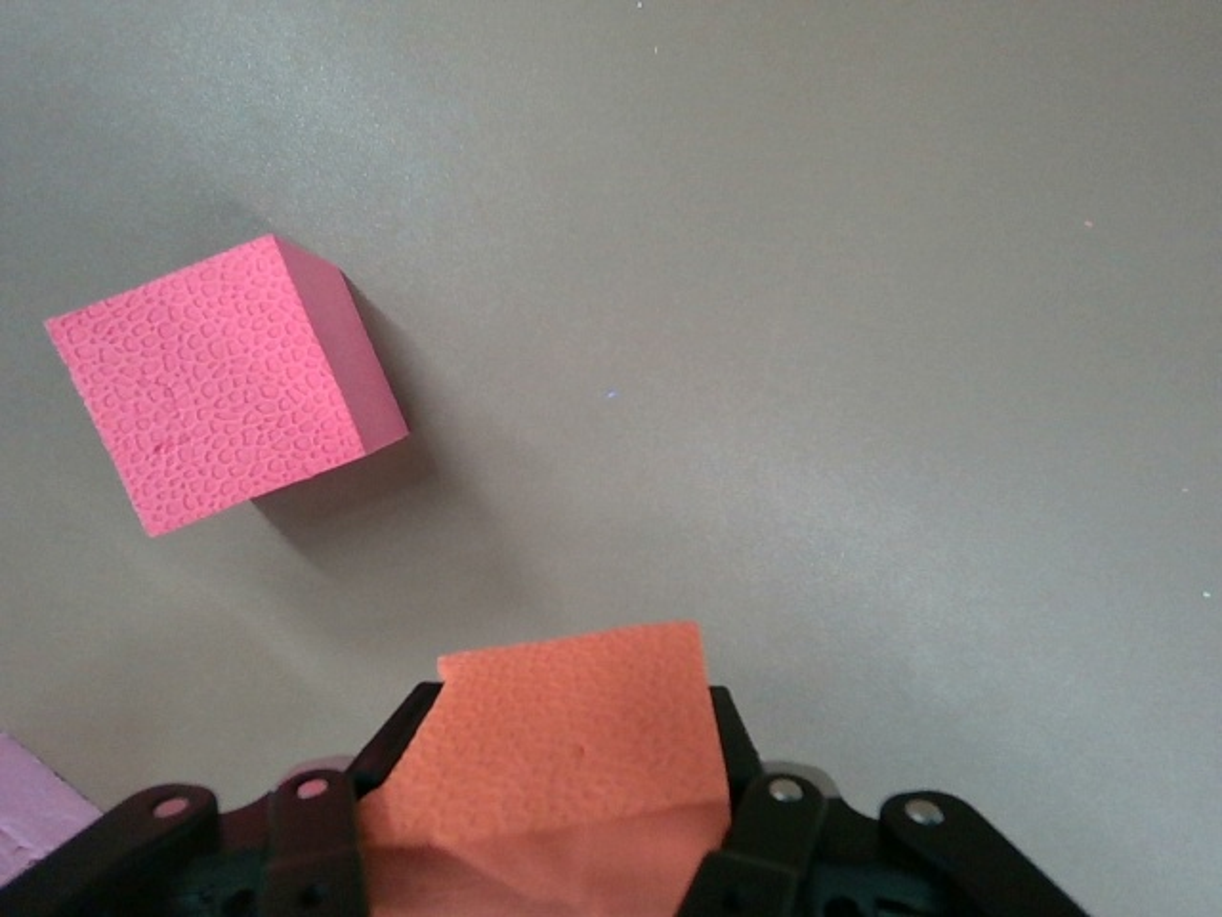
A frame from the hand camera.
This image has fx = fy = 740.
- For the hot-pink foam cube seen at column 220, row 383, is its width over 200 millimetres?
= No
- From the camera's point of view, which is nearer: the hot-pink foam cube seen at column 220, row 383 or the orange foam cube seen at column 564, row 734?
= orange foam cube
